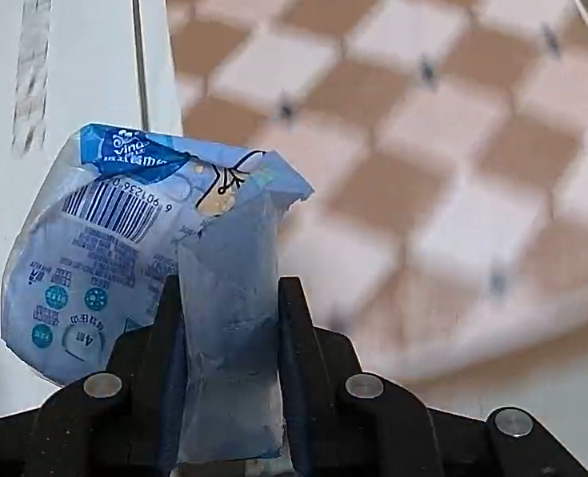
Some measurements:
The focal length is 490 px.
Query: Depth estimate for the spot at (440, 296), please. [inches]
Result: From the lens, the spot at (440, 296) is about 9.4 in away.
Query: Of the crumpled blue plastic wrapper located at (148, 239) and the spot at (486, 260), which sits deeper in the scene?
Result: Between the crumpled blue plastic wrapper located at (148, 239) and the spot at (486, 260), the object deeper in the scene is the spot at (486, 260).
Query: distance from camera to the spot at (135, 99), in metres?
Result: Seen from the camera, the spot at (135, 99) lies at a depth of 0.286 m.
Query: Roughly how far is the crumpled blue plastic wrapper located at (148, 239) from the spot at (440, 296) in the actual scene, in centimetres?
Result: The 3D distance between the crumpled blue plastic wrapper located at (148, 239) and the spot at (440, 296) comes to 16.2 cm.
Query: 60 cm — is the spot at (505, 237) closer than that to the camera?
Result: Yep
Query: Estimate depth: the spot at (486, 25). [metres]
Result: The camera is separated from the spot at (486, 25) by 0.267 m.
